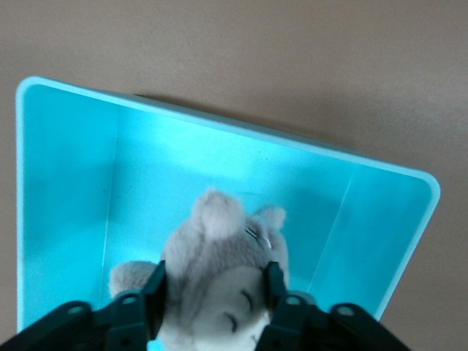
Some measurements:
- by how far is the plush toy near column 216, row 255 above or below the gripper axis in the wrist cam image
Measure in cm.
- 2.6 centimeters up
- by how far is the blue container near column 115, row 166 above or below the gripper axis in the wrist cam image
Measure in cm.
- 6.4 centimeters up
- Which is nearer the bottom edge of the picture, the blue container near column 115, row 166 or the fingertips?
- the fingertips
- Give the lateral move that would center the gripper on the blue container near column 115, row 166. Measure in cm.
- 10.5 centimeters left
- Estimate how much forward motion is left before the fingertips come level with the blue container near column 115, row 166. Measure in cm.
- approximately 11.2 centimeters
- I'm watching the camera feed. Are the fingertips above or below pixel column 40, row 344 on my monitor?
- above
